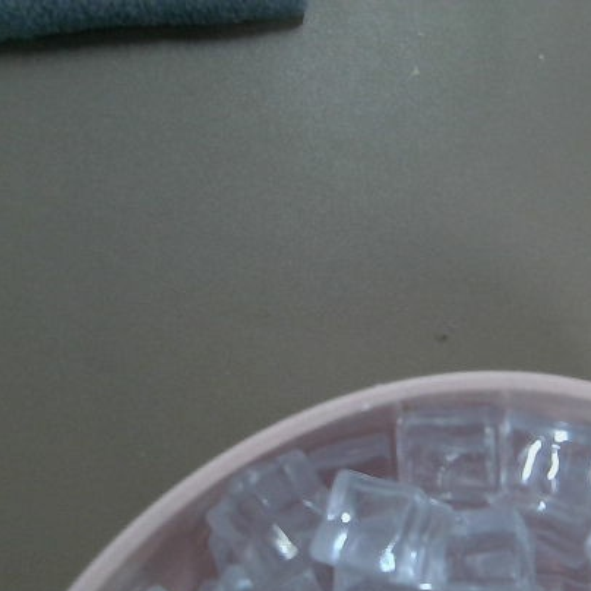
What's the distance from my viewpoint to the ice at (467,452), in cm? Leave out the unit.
18.9

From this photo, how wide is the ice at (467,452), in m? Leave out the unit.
0.028

